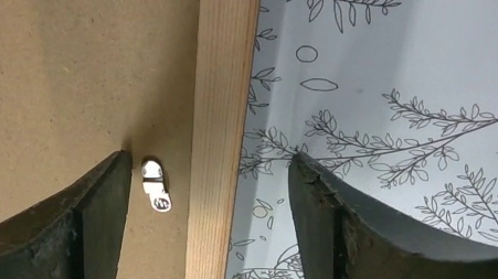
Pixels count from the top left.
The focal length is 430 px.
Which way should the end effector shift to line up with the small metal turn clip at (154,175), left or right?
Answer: Left
